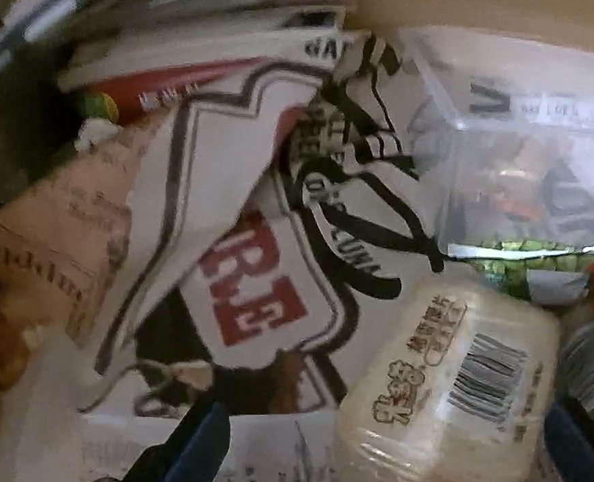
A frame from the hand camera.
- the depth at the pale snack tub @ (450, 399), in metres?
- Estimated at 0.10 m.
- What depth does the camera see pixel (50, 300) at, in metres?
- Estimated at 0.21 m.
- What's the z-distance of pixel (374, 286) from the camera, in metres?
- Depth: 0.18 m.
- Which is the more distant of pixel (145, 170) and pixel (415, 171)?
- The farther one is pixel (415, 171).
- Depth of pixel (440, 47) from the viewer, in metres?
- Close to 0.31 m.
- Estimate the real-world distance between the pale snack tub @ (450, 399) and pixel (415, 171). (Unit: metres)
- approx 0.17 m
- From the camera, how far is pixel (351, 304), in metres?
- 0.18 m from the camera.
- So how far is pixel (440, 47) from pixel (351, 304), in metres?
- It's about 0.25 m.
